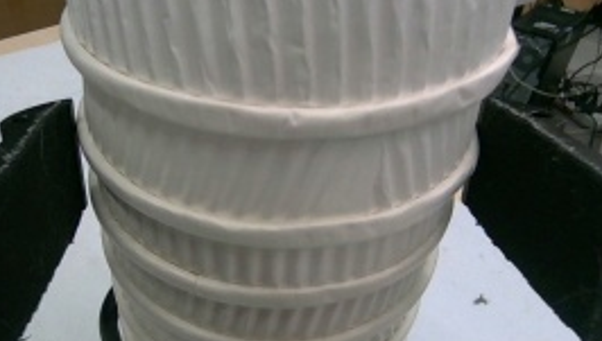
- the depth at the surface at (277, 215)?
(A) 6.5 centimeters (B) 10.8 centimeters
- A
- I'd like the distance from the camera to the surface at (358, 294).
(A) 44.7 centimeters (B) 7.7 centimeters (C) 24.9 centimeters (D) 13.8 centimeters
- B
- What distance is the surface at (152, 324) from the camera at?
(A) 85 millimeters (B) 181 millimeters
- A
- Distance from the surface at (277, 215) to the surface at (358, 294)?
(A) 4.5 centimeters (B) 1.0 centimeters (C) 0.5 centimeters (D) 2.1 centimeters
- D
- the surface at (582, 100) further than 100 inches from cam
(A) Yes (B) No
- B
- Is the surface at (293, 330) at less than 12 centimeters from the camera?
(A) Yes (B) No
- A
